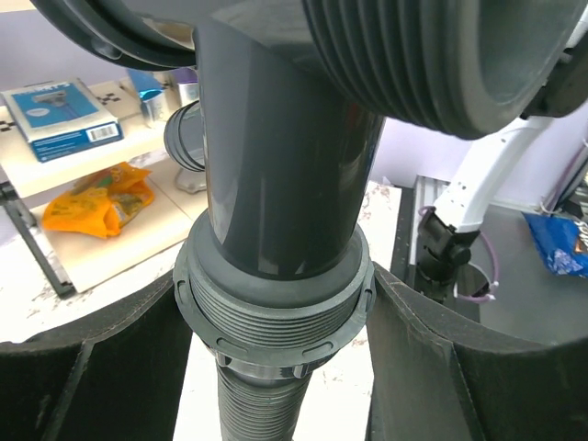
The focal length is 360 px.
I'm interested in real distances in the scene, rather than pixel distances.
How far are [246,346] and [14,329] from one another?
632 mm

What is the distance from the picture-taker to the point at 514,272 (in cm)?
69.6

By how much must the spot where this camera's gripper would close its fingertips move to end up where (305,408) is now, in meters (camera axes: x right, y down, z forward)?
(0.019, 0.237, 0.350)

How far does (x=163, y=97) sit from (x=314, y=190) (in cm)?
55.2

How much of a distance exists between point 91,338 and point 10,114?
2.068 feet

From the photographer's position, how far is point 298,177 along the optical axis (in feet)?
0.259

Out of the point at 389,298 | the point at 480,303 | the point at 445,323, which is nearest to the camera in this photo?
the point at 445,323

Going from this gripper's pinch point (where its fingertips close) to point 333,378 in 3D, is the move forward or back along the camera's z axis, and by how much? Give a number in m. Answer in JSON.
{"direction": "forward", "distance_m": 0.379}

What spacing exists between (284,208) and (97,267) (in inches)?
24.92

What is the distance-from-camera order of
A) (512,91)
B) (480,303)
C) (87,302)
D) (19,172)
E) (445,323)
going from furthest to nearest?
1. (480,303)
2. (87,302)
3. (19,172)
4. (445,323)
5. (512,91)

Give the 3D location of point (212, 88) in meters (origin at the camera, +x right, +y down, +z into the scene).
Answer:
(-0.017, -0.028, 0.074)

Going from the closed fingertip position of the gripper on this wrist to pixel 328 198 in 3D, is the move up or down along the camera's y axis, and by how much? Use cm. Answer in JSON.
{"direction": "up", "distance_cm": 2.5}

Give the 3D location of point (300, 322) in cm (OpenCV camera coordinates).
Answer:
(0.1, 2.7, 9.8)

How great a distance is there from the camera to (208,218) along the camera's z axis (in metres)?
0.110

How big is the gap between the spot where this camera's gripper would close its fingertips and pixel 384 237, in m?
0.629

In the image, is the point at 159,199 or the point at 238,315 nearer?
the point at 238,315

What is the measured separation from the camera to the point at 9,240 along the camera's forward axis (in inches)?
26.79

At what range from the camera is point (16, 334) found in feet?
1.791

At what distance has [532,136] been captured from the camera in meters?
0.452

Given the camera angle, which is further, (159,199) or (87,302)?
(159,199)

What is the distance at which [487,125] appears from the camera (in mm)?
61

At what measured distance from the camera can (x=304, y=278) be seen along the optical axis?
10.0 cm

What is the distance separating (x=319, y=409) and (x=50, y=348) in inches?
19.63

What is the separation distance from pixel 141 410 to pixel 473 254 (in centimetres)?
75.3

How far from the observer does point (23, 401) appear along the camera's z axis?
5.5cm

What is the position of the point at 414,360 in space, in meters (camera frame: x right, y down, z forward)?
(0.028, 0.032, 0.084)
